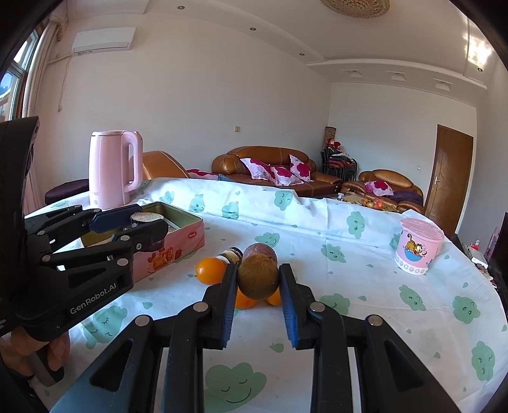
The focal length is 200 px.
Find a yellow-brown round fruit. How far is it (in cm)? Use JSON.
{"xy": [258, 274], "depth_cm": 10.8}
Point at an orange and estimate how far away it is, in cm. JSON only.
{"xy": [210, 270], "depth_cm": 22.7}
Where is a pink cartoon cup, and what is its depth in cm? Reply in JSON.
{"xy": [420, 240], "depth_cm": 24.9}
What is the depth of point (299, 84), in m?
3.099
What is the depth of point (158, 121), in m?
1.909
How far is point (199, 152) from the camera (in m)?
2.429
